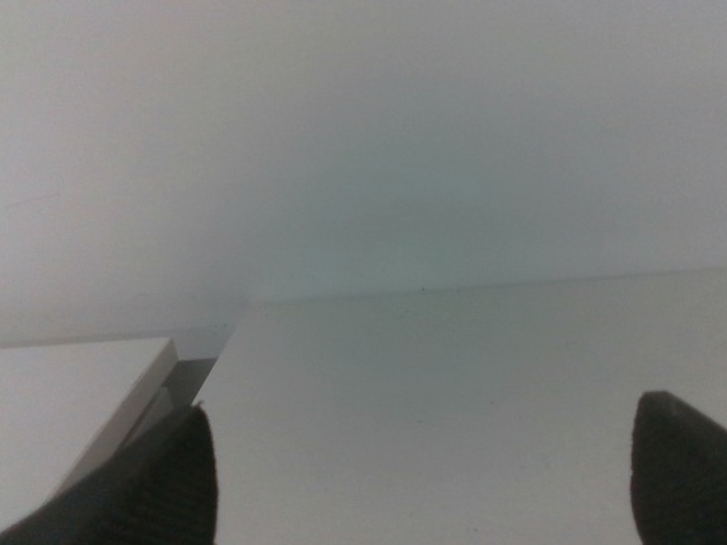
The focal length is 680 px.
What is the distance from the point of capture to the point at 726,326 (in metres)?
0.520

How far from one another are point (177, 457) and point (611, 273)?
59.5 cm

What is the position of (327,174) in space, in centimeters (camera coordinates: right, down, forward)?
(-3.2, -8.9, 62.5)

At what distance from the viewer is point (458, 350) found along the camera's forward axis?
0.545 metres

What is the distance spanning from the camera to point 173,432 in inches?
4.14

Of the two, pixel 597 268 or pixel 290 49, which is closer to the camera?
pixel 290 49

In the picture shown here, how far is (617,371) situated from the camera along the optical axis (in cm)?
48.3

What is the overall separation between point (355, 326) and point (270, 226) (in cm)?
12.7

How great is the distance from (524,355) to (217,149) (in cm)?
32.5

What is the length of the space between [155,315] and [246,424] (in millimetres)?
255

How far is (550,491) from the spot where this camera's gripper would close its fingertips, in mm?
295

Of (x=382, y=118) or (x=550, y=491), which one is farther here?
(x=382, y=118)

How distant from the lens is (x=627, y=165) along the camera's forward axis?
59.5 cm

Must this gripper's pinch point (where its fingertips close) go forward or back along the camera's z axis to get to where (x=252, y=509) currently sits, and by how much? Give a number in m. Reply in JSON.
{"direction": "forward", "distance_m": 0.287}

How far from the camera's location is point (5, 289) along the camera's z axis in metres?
0.702

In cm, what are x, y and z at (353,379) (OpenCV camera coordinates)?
(-0.7, 8.2, 52.5)

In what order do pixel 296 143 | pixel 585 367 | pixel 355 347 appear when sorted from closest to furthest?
1. pixel 585 367
2. pixel 355 347
3. pixel 296 143

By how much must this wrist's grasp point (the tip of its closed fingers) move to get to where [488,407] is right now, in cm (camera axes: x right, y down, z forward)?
(7.4, 6.4, 34.6)

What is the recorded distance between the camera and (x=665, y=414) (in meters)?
0.103

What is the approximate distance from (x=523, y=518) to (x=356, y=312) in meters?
0.305

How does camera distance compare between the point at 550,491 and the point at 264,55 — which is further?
the point at 264,55

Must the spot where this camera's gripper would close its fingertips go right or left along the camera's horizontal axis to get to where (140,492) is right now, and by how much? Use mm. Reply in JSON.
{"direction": "left", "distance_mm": 41}

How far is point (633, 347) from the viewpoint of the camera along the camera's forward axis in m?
0.512

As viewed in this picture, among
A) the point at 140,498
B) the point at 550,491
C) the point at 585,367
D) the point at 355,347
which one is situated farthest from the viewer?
the point at 355,347

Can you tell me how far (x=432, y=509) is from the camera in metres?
0.382

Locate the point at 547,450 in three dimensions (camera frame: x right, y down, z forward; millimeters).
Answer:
(113, 109, 414)

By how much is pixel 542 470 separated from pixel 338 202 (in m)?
0.324
